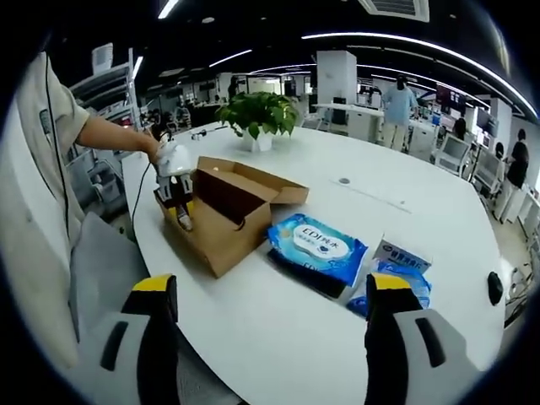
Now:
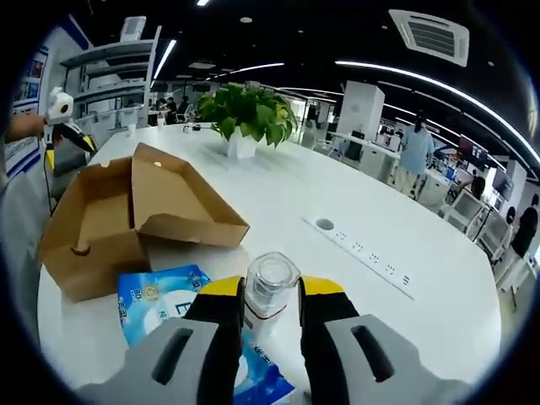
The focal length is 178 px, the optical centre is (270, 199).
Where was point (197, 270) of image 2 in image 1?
[299, 215]
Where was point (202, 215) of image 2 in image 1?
[274, 192]
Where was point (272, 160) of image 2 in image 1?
[285, 146]
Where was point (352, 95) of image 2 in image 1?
[324, 64]
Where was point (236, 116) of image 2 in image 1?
[255, 119]
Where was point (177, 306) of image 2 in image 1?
[303, 232]
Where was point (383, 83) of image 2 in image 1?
[352, 47]
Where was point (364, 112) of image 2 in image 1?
[340, 77]
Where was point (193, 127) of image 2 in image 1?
[201, 133]
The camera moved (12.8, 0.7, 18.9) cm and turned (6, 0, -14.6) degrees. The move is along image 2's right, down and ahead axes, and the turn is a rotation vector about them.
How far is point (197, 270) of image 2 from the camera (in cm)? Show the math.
Match in image 1: (299, 215)
Lens distortion: too large to triangulate
Depth ≈ 17.7 cm
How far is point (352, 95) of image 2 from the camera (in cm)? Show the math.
Match in image 1: (324, 64)
Lens distortion: too large to triangulate
Depth ≈ 433.2 cm
